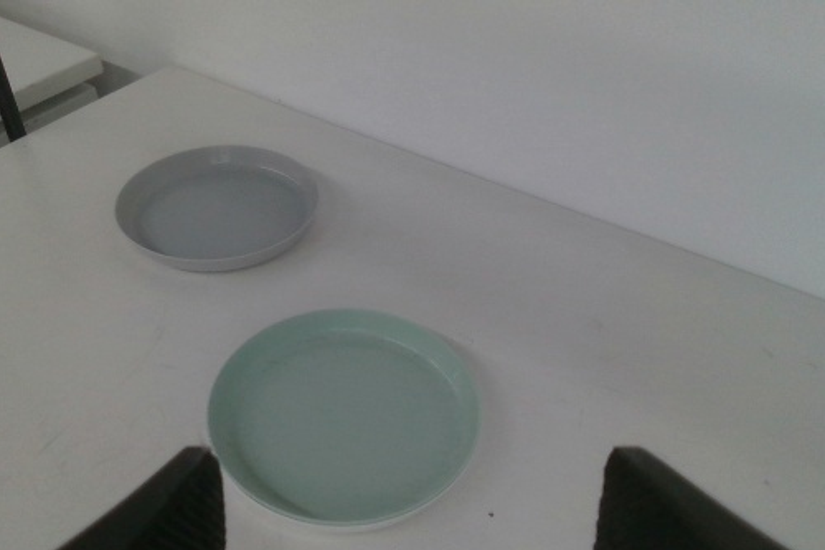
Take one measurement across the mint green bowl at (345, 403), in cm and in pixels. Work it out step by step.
Real size ≈ 18.4 cm
Opposite edges: (208, 418), (477, 418)
Apparent size = 477 − 208 = 269 px
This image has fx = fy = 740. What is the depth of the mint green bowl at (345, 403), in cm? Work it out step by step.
Depth = focal length × real size / apparent size = 740 × 18.4 / 269 = 50.6 cm
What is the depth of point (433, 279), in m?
0.639
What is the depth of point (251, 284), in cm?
63.3
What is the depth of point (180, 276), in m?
0.640
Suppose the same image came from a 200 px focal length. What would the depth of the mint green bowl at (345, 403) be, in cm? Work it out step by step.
Depth = focal length × real size / apparent size = 200 × 18.4 / 269 = 13.7 cm
